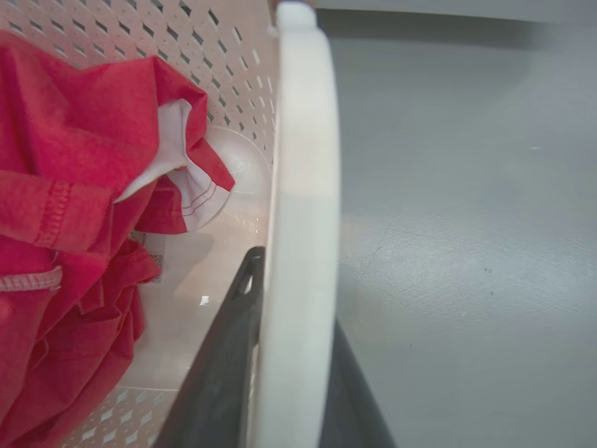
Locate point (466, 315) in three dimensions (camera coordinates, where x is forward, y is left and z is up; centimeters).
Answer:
(19.5, -10.8, -5.9)

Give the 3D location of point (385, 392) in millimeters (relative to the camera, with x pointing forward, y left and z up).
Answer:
(197, -59, -113)

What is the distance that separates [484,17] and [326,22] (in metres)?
0.108

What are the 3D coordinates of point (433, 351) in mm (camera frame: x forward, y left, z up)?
(196, -88, -84)

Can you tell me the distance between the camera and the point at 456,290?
19.8cm

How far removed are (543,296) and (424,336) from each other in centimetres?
7.6

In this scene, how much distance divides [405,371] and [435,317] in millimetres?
41

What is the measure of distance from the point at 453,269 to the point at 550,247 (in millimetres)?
59

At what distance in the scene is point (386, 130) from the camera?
22.3 cm

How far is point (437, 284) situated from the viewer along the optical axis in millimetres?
201

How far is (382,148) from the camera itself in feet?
0.730

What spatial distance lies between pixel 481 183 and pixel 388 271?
0.270ft

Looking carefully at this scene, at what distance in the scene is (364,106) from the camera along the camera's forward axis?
8.95 inches

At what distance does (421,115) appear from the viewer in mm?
218

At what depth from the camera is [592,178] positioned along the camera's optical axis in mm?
190

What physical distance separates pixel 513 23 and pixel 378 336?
23.2 cm

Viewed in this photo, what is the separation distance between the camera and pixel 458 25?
0.219 metres

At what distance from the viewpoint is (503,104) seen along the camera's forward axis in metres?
0.206
